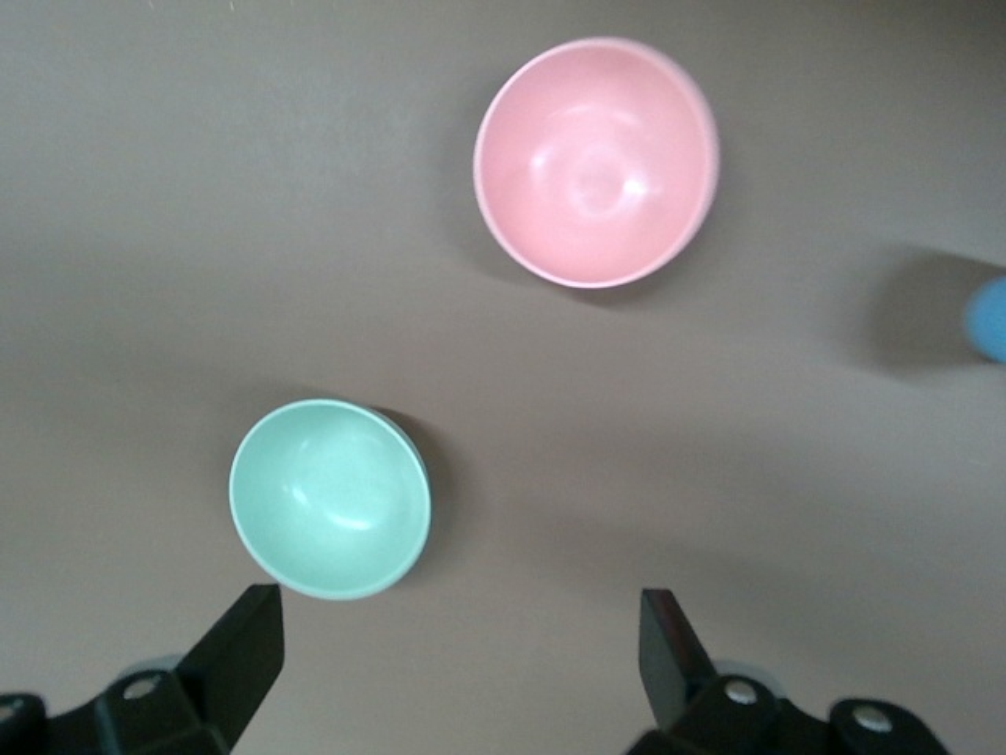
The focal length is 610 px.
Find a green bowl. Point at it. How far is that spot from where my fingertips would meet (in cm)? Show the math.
Where the fingertips would meet: at (466, 601), depth ≈ 16.4 cm
Green bowl: at (330, 486), depth ≈ 44.9 cm
Forward = object depth - fingertip depth = 44.9 - 16.4 = 28.5 cm
Right of the fingertips ≈ -11.9 cm
Down from the fingertips ≈ 1.9 cm
Straight-line distance = sqrt(forward^2 + right^2 + down^2) = sqrt(28.5^2 + (-11.9)^2 + 1.9^2) = 30.9 cm
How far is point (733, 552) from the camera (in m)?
0.430
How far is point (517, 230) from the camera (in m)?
0.377
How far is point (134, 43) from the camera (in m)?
0.411
